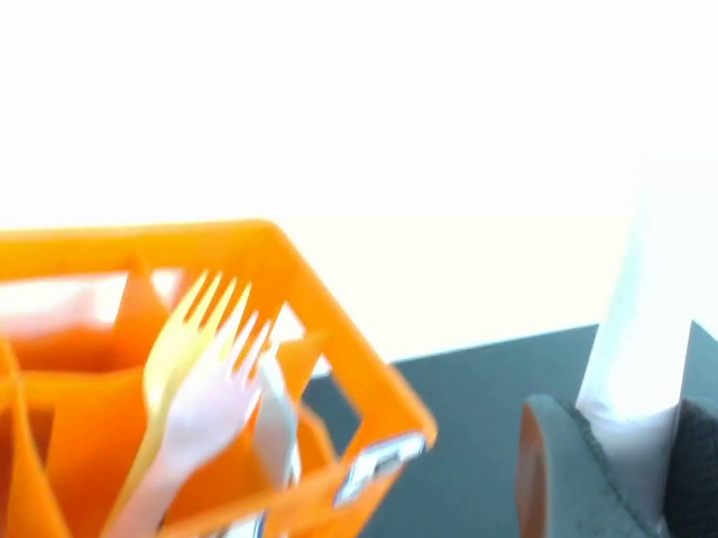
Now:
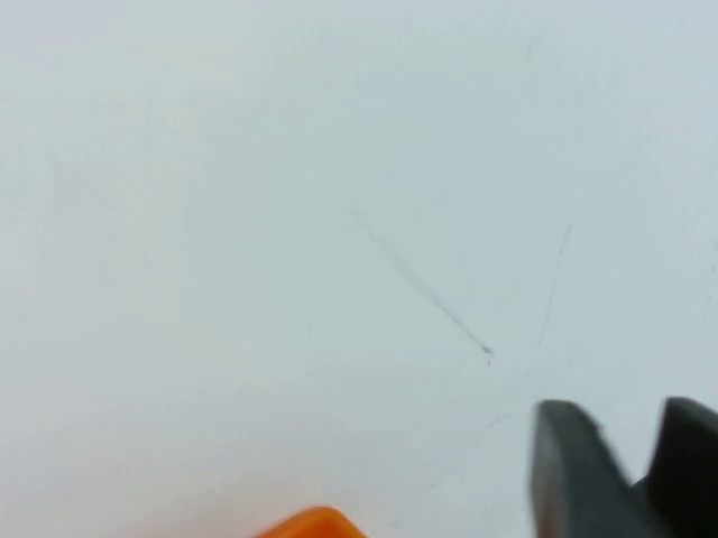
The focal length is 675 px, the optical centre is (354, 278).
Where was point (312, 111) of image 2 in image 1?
out of view
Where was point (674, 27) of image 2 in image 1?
out of view
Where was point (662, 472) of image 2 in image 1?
on the gripper
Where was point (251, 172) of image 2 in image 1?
out of view
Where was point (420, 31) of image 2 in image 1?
out of view
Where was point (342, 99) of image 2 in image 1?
out of view
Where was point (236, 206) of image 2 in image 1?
out of view
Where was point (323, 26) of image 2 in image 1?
out of view
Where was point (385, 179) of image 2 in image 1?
out of view
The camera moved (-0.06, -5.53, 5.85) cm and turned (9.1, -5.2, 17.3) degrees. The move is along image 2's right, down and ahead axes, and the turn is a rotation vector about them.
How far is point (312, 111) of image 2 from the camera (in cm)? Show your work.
Match in image 1: out of view, so can't triangulate
Depth ≈ 24.0 cm
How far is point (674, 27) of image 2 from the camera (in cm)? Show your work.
Match in image 1: out of view, so can't triangulate
Depth ≈ 30.9 cm
